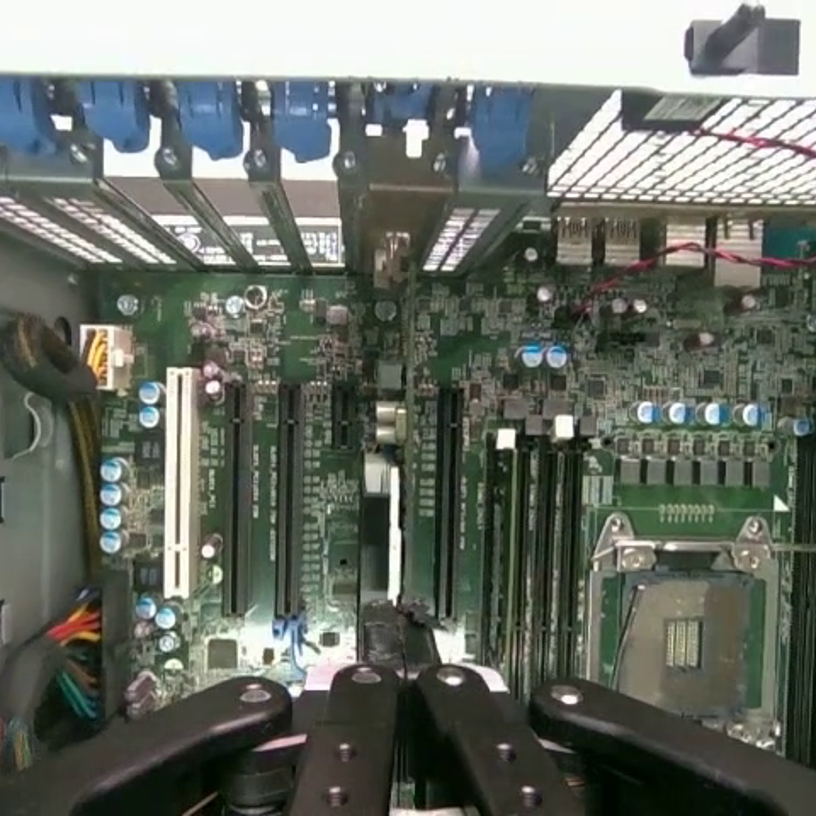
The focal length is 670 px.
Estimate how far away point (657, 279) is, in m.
0.259
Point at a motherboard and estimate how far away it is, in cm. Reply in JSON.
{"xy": [599, 485], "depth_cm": 26.2}
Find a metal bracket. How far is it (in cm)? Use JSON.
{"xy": [623, 551], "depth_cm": 26.1}
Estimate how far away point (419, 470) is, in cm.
26.0
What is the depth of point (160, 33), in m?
0.109
